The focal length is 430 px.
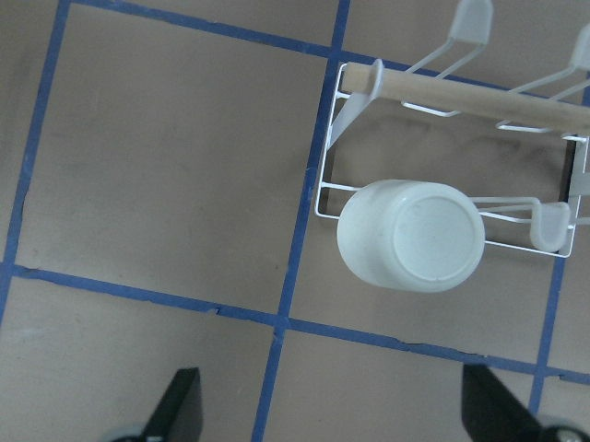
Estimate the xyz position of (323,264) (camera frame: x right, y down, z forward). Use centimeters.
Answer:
(2.3, 3.8, 37.6)

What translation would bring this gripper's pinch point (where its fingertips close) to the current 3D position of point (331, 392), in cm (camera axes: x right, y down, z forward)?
(1.8, 9.3, 21.6)

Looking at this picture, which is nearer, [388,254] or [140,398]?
[388,254]

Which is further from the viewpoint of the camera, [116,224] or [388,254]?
[116,224]

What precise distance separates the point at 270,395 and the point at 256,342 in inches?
1.90

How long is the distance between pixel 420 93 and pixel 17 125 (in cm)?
33.9

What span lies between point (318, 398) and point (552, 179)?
287 mm

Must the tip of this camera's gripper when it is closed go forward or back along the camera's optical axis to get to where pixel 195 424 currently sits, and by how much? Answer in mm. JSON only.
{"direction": "back", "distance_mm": 22}

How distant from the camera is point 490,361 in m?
0.383

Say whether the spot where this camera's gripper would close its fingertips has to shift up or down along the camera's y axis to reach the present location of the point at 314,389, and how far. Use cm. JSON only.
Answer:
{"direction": "down", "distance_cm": 9.1}

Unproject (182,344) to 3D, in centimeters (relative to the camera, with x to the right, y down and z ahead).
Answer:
(-9.9, 10.7, 37.1)

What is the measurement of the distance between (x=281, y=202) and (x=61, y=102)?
0.206 m

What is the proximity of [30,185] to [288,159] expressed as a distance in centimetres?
22.1

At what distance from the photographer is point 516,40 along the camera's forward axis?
38.5cm

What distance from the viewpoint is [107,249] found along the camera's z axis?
1.206 feet

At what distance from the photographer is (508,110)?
20.6 cm

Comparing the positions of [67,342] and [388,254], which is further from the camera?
[67,342]

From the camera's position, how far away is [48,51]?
0.365 meters

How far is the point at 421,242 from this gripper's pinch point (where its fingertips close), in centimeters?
9.2

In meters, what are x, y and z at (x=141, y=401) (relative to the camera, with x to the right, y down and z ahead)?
(-0.134, 0.155, 0.369)

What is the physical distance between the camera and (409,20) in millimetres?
380

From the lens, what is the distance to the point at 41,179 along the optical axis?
0.365m

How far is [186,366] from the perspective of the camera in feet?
1.217

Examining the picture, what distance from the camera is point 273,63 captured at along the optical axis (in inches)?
14.73

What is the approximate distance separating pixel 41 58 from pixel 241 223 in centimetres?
22.2
